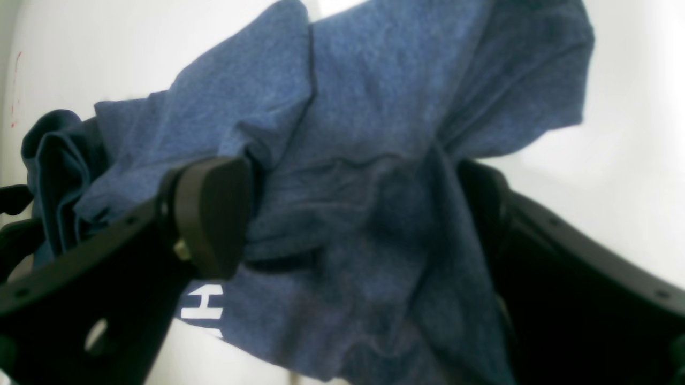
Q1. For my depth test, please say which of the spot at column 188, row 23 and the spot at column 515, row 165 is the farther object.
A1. The spot at column 188, row 23.

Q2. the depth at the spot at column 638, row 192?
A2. Approximately 9.1 cm.

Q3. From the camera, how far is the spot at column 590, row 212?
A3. Maybe 9.7 cm.

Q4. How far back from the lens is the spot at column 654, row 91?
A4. The camera is 8.7 cm from the spot at column 654, row 91.

